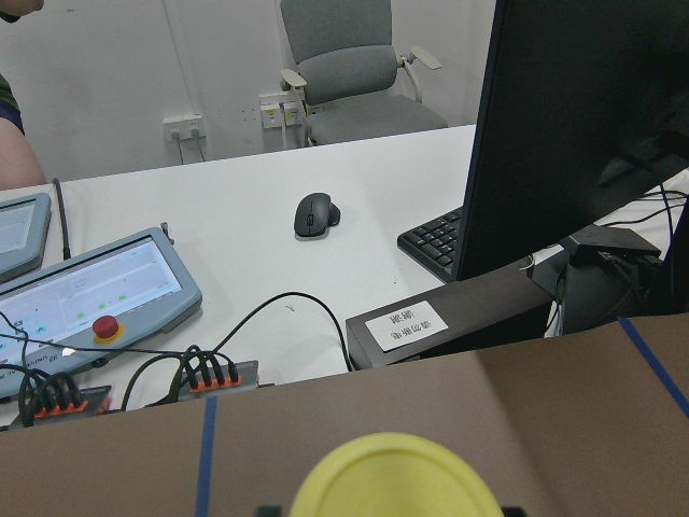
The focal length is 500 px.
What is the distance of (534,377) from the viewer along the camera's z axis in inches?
17.58

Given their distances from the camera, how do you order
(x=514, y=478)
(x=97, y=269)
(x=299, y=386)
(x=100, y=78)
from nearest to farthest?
1. (x=514, y=478)
2. (x=299, y=386)
3. (x=97, y=269)
4. (x=100, y=78)

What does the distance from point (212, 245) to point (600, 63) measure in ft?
1.994

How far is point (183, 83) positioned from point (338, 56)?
26.69 inches

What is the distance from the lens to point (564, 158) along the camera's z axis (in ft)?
1.505

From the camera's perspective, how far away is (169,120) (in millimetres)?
2194

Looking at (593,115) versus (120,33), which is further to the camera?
(120,33)

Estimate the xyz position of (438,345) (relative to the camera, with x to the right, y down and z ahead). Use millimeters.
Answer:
(99, 94, 530)

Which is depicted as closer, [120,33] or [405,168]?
[405,168]

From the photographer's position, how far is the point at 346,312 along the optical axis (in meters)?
0.673

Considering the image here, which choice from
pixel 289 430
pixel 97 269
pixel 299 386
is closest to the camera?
pixel 289 430

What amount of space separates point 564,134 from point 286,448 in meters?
0.359

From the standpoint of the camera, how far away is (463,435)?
40.8 cm

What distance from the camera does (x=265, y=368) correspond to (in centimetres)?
60.8

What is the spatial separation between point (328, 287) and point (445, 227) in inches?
8.18

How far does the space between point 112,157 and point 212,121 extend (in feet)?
1.611

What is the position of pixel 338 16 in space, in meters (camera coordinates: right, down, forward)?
(-0.028, -0.917, 1.900)

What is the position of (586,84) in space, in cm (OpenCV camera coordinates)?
(19.9, -14.3, 41.2)

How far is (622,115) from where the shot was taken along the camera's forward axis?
46.6 centimetres

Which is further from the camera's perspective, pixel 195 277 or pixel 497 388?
pixel 195 277

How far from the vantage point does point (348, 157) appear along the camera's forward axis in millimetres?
1015

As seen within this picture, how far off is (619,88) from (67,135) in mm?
2292

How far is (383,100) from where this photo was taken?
6.668 ft
